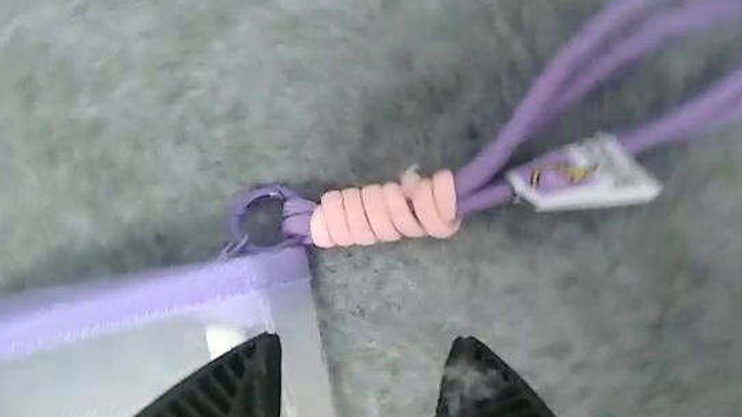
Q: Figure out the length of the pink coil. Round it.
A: 4 cm
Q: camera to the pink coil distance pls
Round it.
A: 17 cm
